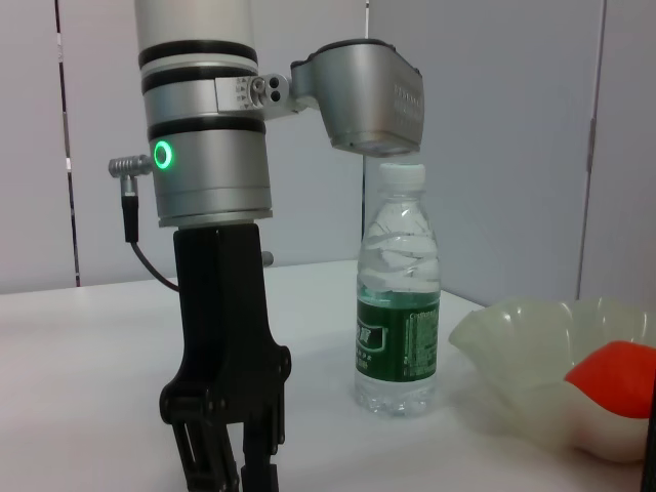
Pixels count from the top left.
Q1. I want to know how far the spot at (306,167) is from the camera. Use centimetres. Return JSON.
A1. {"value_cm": 88.9}

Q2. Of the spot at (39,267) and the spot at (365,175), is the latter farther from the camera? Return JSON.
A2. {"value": true}

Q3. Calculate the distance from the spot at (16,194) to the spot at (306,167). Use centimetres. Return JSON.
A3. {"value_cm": 37.1}

